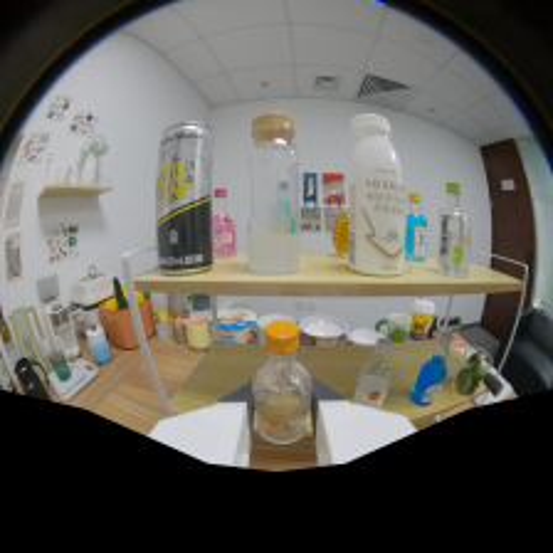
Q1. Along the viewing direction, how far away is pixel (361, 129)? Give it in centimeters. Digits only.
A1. 14.4

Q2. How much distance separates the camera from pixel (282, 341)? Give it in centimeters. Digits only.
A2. 9.4

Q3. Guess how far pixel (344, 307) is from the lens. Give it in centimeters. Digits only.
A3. 204.8

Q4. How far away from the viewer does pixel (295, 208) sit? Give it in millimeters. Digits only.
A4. 168

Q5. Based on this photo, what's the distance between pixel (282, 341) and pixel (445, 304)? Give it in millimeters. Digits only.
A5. 2693

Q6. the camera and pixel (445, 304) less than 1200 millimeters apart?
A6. nope

